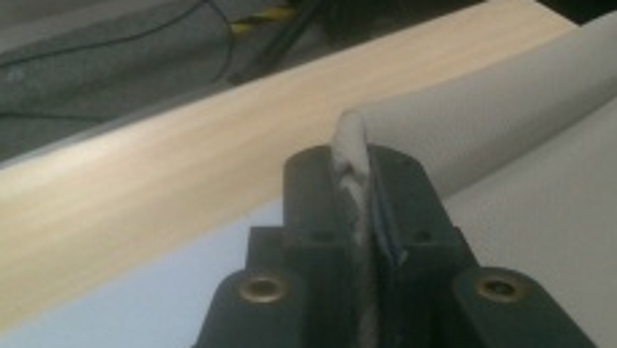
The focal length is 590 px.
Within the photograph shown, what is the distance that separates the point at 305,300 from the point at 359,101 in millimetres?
335

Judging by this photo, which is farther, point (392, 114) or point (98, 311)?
point (98, 311)

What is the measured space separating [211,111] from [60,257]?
133mm

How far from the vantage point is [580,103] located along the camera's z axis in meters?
0.166

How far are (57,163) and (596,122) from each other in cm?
26.1

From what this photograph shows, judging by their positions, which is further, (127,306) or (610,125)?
(127,306)

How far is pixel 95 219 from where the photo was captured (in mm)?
291

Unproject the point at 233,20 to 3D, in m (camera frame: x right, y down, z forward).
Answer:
(-0.217, -0.439, 1.654)

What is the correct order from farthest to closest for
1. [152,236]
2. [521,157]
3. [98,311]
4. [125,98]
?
[125,98], [152,236], [98,311], [521,157]

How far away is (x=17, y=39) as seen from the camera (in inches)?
56.33

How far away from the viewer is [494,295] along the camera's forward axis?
72 millimetres

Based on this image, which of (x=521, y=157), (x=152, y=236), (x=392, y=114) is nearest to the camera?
(x=392, y=114)

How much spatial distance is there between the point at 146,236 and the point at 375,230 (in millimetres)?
218

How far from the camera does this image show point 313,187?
0.097 meters

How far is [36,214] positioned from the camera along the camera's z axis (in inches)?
11.28

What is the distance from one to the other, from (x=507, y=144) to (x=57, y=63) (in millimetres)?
1423

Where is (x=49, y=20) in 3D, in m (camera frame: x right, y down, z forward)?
(-0.684, -0.406, 1.512)

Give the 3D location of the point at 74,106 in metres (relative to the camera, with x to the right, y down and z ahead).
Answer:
(-0.526, -0.151, 1.291)

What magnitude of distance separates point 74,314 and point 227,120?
0.162 m

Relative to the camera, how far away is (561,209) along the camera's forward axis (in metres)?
0.167

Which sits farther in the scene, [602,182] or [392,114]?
[602,182]

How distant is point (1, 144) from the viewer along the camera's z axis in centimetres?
117.4

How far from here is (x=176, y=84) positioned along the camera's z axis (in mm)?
1416
